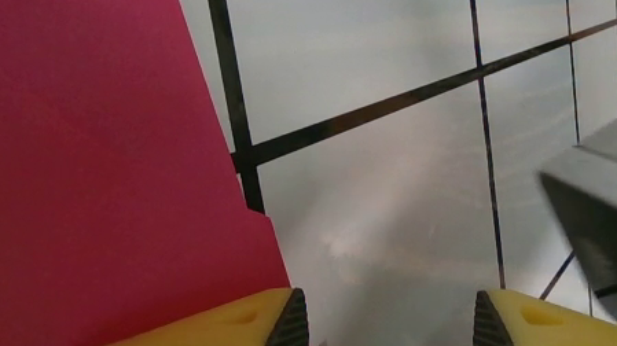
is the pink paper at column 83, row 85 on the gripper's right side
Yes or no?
no
